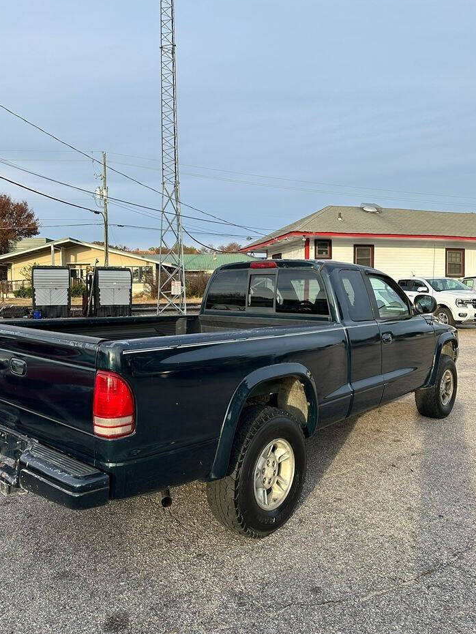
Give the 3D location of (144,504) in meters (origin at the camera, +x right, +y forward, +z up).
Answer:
(-0.69, 3.74, -1.39)

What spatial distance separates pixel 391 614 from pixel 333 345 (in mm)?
1904

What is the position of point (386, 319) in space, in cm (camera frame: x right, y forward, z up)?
(142, 480, -2)

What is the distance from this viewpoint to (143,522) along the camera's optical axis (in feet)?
11.4

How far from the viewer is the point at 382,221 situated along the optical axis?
26.0 meters

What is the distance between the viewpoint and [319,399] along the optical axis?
3772 mm

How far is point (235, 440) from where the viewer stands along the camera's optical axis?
122 inches

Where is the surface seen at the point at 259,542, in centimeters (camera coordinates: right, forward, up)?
(14, 322, -144)

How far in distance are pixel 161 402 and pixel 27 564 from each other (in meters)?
1.33

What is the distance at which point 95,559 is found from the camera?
118 inches

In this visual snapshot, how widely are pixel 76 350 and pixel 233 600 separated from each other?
1534mm

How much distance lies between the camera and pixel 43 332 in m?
2.94

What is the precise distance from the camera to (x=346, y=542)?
10.4 ft

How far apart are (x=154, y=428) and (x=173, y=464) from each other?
25 cm

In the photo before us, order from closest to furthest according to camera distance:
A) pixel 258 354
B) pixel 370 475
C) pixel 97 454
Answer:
pixel 97 454 → pixel 258 354 → pixel 370 475

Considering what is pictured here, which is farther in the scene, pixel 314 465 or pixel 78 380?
pixel 314 465

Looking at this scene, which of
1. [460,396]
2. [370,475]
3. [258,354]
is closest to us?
[258,354]

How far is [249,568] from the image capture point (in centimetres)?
292

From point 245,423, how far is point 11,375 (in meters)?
1.49

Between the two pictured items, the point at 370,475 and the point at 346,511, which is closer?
the point at 346,511

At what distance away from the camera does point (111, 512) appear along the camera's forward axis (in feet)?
11.7

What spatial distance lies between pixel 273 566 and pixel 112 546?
1.02m

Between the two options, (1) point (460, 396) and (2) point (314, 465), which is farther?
(1) point (460, 396)
